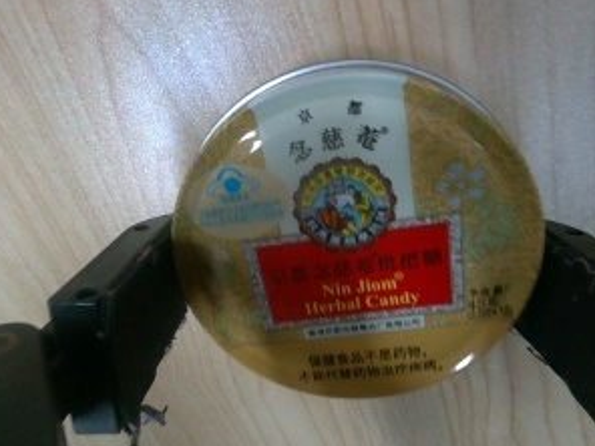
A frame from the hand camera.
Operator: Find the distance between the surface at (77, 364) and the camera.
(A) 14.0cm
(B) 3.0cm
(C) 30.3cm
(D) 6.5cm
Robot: D
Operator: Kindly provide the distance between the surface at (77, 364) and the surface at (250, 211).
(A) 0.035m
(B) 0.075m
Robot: A
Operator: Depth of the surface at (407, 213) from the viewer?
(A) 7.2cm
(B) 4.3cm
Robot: A
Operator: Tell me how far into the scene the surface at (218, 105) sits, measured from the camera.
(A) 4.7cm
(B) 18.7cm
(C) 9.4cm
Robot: C
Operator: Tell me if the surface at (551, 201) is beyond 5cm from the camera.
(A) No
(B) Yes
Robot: B
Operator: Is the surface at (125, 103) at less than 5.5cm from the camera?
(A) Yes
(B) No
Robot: B
